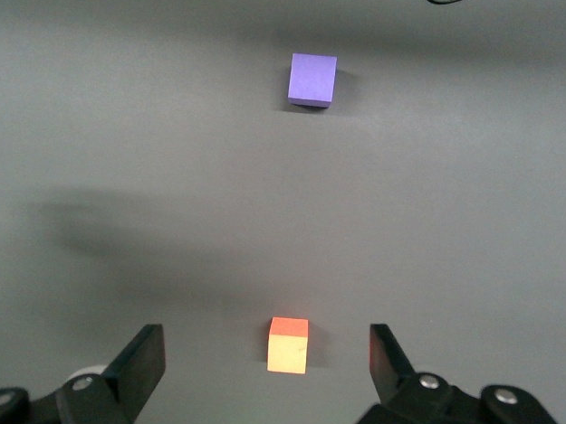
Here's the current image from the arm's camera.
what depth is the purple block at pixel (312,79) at I'd say 481 millimeters.
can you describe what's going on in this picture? two small blocks sit on a plain grey surface, a purple one near the top and one with an orange and a yellow face near the bottom. black gripper fingers with silver screws reach in from the lower corners, and a bit of something thin and black shows at the top edge. there's also a soft, blurry shadow on the left.
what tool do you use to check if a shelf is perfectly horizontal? a spirit level
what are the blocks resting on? a plain grey surface
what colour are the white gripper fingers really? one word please black
